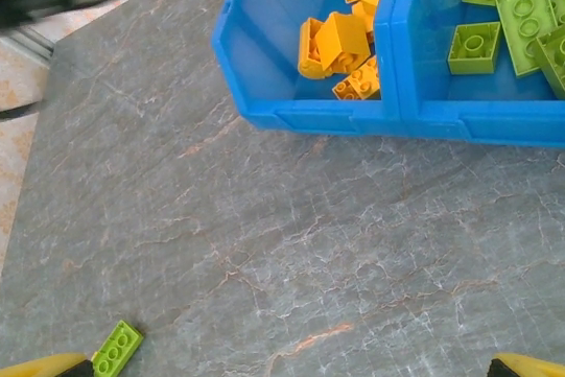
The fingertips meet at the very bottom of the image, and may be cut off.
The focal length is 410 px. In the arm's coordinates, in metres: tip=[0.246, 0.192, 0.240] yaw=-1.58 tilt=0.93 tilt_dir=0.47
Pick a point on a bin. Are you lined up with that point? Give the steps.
Bin: pixel (471, 124)
Where the gripper would land if lowered straight down: (463, 364)
Offset right in the image ~ 0.034 m
Offset up in the image ~ 0.151 m
Image right, in the arm's axes = (cos(yaw), sin(yaw)) = (cos(-1.58), sin(-1.58)) = (-0.009, -1.000)
Image up, in the arm's axes = (-sin(yaw), cos(yaw)) = (1.000, -0.009)
Move = offset right * image right + offset up * image up = 0.034 * (-0.009, -1.000) + 0.151 * (1.000, -0.009) = (0.151, -0.035) m
Goal = tip + move = (0.246, 0.192) + (0.151, -0.035) = (0.397, 0.157) m
Length of the move = sqrt(0.151**2 + (-0.035)**2) = 0.155 m
Lined up (within 0.02 m)? 0.155 >= 0.02, so no
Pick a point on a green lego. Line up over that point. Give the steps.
Green lego: pixel (116, 348)
Where the gripper would land if lowered straight down: (463, 364)
Offset right in the image ~ -0.332 m
Offset up in the image ~ 0.015 m
Image right, in the arm's axes = (cos(yaw), sin(yaw)) = (cos(-1.58), sin(-1.58)) = (-0.009, -1.000)
Image up, in the arm's axes = (-sin(yaw), cos(yaw)) = (1.000, -0.009)
Move = offset right * image right + offset up * image up = -0.332 * (-0.009, -1.000) + 0.015 * (1.000, -0.009) = (0.018, 0.332) m
Goal = tip + move = (0.246, 0.192) + (0.018, 0.332) = (0.264, 0.524) m
Length of the move = sqrt(0.018**2 + 0.332**2) = 0.332 m
Lined up before the move (within 0.02 m)? 0.332 >= 0.02, so no
